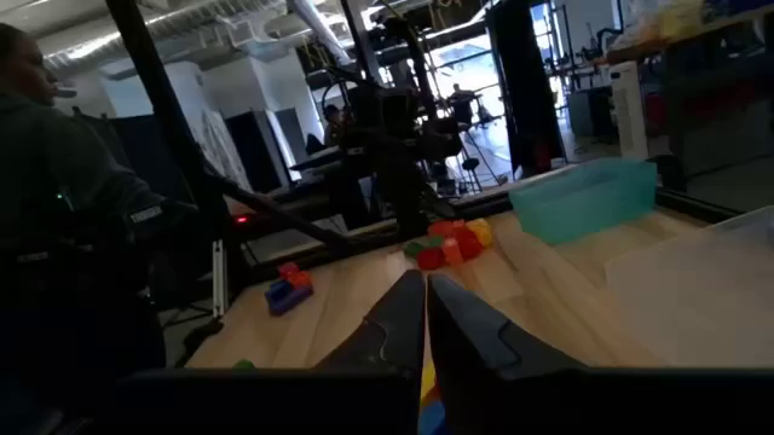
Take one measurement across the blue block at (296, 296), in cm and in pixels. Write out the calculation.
True span ≈ 7.5 cm
Edges: (270, 310), (312, 289)
Span in pixels = √((312 − 270)² + (310 − 289)²) = 47 px
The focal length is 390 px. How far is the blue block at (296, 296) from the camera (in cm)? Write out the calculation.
Distance = focal length × true span ÷ span in pixels = 390 × 7.5 ÷ 47 = 62.2 cm
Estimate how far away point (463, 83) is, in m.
4.157
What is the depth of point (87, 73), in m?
4.071
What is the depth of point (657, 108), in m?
3.002
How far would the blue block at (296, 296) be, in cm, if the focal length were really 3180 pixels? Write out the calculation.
Distance = focal length × true span ÷ span in pixels = 3180 × 7.5 ÷ 47 = 507.4 cm
